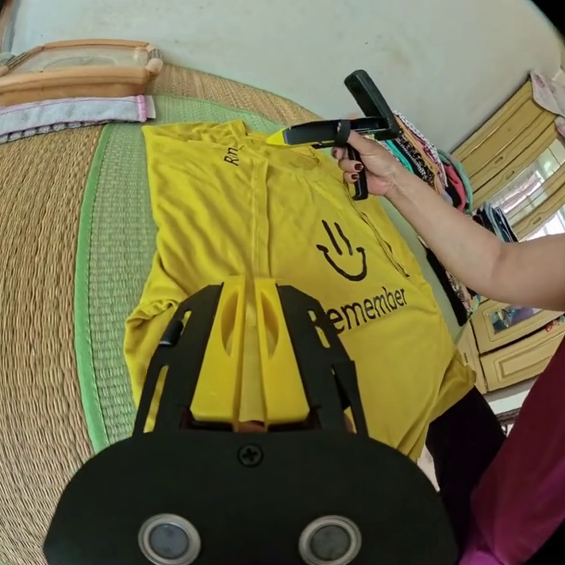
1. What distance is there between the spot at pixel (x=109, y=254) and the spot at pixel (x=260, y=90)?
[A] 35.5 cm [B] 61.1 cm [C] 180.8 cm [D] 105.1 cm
[D]
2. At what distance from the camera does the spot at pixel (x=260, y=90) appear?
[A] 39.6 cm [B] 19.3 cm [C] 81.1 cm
[C]
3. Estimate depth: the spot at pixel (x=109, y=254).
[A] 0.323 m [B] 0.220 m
[B]
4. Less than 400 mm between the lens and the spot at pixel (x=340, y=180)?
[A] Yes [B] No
[B]
